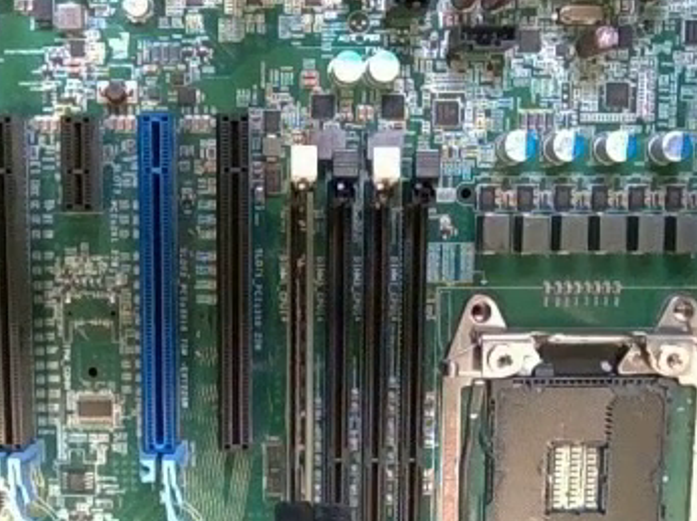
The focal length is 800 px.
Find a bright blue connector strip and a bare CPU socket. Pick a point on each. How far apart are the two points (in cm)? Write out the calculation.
Bright blue connector strip: pixel (154, 291), depth ≈ 21.2 cm
Bare CPU socket: pixel (578, 463), depth ≈ 22.1 cm
Difference across the image ≈ 12.7 cm
Depth difference = 22.1 - 21.2 = 0.9 cm
Distance = √(difference across the image² + depth difference²) = √(12.7² + 0.9²) = 12.7 cm
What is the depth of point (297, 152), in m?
0.204
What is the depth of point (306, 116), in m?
0.214
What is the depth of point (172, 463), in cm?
20.9
